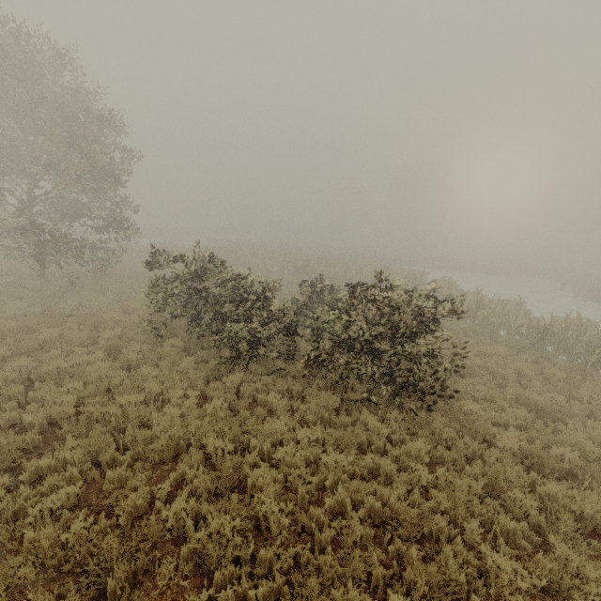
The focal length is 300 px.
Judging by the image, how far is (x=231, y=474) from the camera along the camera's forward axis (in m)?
5.41

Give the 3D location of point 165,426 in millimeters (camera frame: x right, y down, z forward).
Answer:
(-2903, 2721, 6473)

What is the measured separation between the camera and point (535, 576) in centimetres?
425

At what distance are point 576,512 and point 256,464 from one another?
5716mm

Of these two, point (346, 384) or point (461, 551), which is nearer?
point (461, 551)

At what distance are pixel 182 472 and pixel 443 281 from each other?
24121 mm

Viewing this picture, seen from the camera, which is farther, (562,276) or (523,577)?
(562,276)

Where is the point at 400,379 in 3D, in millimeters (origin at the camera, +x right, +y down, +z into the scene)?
(2657, 2108, 7984)

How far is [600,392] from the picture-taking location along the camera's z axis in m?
9.85

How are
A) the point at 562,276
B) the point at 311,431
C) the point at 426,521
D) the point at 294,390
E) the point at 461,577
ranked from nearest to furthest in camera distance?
1. the point at 461,577
2. the point at 426,521
3. the point at 311,431
4. the point at 294,390
5. the point at 562,276

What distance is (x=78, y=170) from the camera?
14.2m

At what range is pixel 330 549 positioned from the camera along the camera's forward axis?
4.37 metres

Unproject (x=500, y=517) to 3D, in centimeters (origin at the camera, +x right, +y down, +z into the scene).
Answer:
(336, 366, 505)

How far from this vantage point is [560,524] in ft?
16.1

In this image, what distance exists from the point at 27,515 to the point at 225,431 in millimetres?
3267

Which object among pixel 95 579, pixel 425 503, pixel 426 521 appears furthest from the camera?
pixel 425 503

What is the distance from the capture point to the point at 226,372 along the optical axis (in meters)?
9.10

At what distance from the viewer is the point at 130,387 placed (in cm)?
757

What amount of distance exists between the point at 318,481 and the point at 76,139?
57.0 ft

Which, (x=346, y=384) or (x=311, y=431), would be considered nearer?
(x=311, y=431)

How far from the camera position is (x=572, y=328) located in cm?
1305

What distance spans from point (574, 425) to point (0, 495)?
1249 centimetres

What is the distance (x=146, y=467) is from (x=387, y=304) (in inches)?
246
